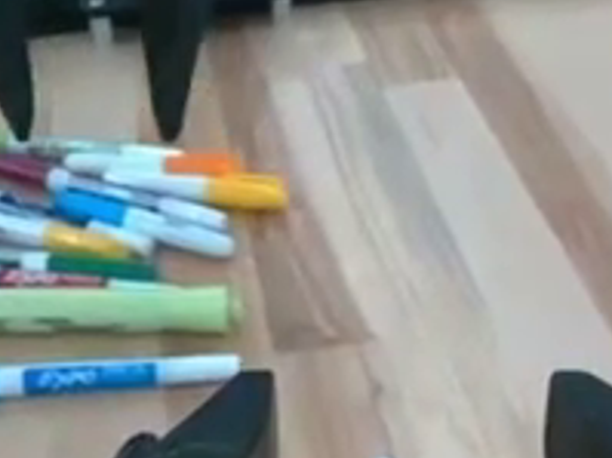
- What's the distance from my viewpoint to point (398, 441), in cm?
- 35.3 centimeters
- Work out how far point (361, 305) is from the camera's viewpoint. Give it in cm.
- 40.8 centimeters
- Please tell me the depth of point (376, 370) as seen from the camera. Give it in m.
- 0.380 meters
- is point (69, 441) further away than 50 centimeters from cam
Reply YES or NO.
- NO
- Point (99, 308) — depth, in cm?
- 39.1 centimeters
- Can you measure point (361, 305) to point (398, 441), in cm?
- 7.1 centimeters
